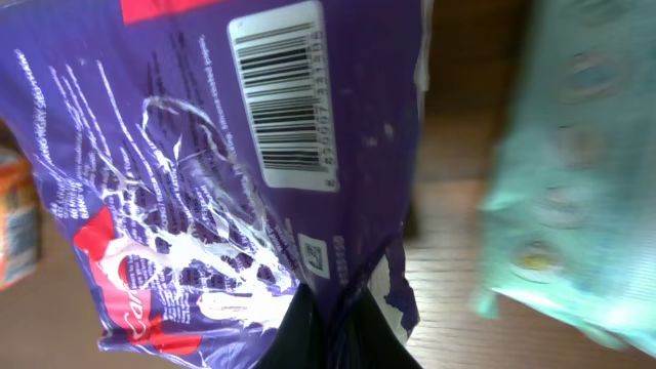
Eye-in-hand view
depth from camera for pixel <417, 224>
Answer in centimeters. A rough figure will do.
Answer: Approximately 13 cm.
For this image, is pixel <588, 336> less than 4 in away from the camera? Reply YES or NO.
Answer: NO.
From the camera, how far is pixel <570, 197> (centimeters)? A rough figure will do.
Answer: It's about 9 cm away.
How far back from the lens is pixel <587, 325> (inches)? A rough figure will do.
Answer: Maybe 4 in.
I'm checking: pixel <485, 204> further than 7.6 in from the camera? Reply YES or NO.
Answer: NO.
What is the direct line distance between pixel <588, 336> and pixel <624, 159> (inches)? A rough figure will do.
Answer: That's roughly 3 in.
